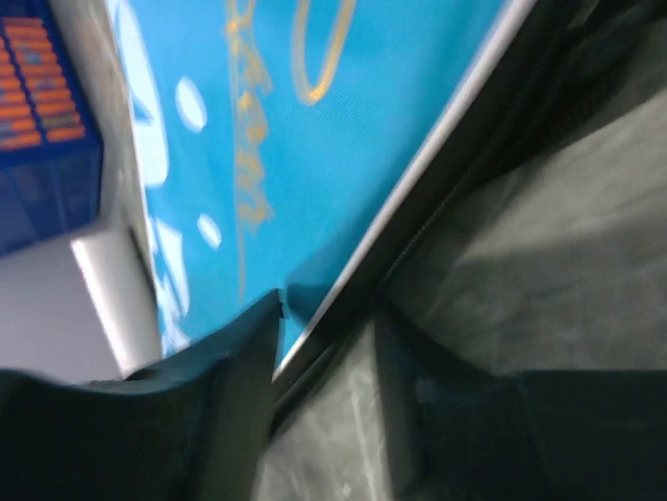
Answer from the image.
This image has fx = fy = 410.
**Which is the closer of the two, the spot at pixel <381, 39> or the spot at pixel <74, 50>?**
The spot at pixel <381, 39>, it seems.

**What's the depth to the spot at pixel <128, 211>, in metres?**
Somewhere near 0.480 meters.

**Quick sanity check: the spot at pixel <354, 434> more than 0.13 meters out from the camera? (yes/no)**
yes

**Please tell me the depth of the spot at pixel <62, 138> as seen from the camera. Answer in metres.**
It's about 0.442 meters away.

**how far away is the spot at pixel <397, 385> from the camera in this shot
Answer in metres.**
Somewhere near 0.079 meters.

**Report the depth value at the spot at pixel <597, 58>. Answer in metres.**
It's about 0.073 meters away.

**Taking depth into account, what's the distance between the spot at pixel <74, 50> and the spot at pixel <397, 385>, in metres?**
Just about 0.534 meters.

